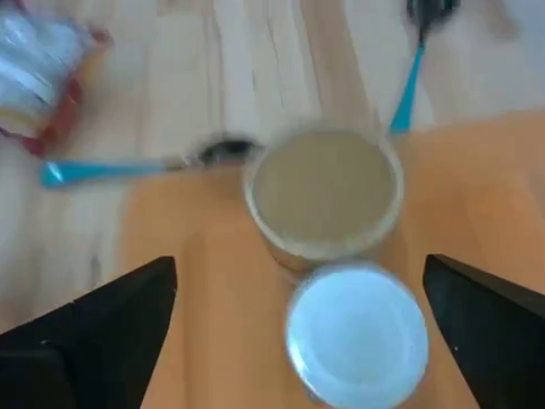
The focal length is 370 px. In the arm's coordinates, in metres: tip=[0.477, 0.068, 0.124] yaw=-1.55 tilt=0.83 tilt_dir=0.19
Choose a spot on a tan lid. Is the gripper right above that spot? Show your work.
Tan lid: at (326, 199)
Going straight down, the gripper lands at: (312, 286)
Gap right in the picture ≈ 0.007 m
Gap up in the picture ≈ 0.032 m
Picture right, in the arm's axes = (cos(yaw), sin(yaw)) = (cos(-1.55), sin(-1.55)) = (0.021, -1.000)
Picture up, in the arm's axes = (-sin(yaw), cos(yaw)) = (1.000, 0.021)
Move = gap right × picture right + gap up × picture up = 0.007 × (0.021, -1.000) + 0.032 × (1.000, 0.021) = (0.032, -0.006) m
Goal = tip + move = (0.477, 0.068) + (0.032, -0.006) = (0.509, 0.062) m
Distance to move = √(0.032² + (-0.006)²) = 0.033 m
Lined up (within 0.02 m)? 0.033 ≥ 0.02, so no
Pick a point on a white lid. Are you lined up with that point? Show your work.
White lid: at (354, 334)
Going straight down, the gripper lands at: (312, 286)
Gap right in the picture ≈ 0.013 m
Gap up in the picture ≈ -0.015 m
Picture right, in the arm's axes = (cos(yaw), sin(yaw)) = (cos(-1.55), sin(-1.55)) = (0.021, -1.000)
Picture up, in the arm's axes = (-sin(yaw), cos(yaw)) = (1.000, 0.021)
Move = gap right × picture right + gap up × picture up = 0.013 × (0.021, -1.000) + (-0.015) × (1.000, 0.021) = (-0.015, -0.013) m
Goal = tip + move = (0.477, 0.068) + (-0.015, -0.013) = (0.462, 0.055) m
Distance to move = √((-0.015)² + (-0.013)²) = 0.01985 m
Lined up (within 0.02 m)? 0.01985 < 0.02, so yes
